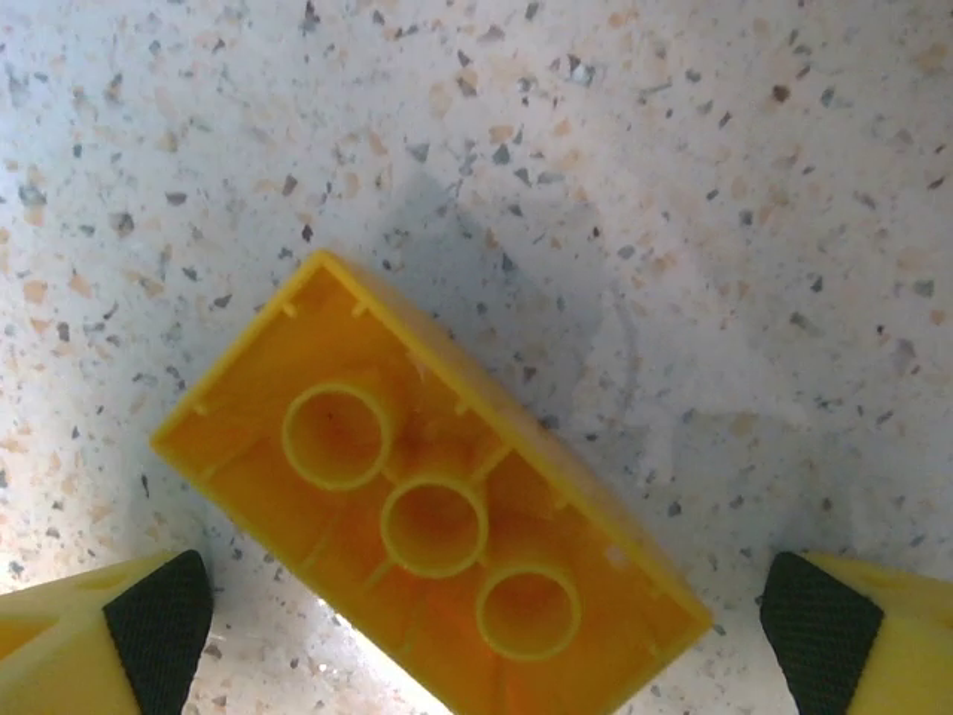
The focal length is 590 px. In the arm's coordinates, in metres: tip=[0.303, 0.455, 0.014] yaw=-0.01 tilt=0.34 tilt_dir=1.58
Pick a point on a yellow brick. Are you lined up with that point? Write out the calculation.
Yellow brick: pixel (425, 522)
Where the gripper would land: (487, 580)
Error right in the picture: about -0.008 m
Error up in the picture: about 0.016 m
Picture right, in the arm's axes = (cos(yaw), sin(yaw)) = (cos(-0.01), sin(-0.01)) = (1.000, -0.010)
Picture up, in the arm's axes = (-sin(yaw), cos(yaw)) = (0.010, 1.000)
Move = error right * picture right + error up * picture up = -0.008 * (1.000, -0.010) + 0.016 * (0.010, 1.000) = (-0.008, 0.016) m
Goal = tip + move = (0.303, 0.455) + (-0.008, 0.016) = (0.295, 0.471) m
Length of the move = sqrt((-0.008)^2 + 0.016^2) = 0.018 m
Lined up (within 0.02 m)? 0.018 < 0.02, so yes
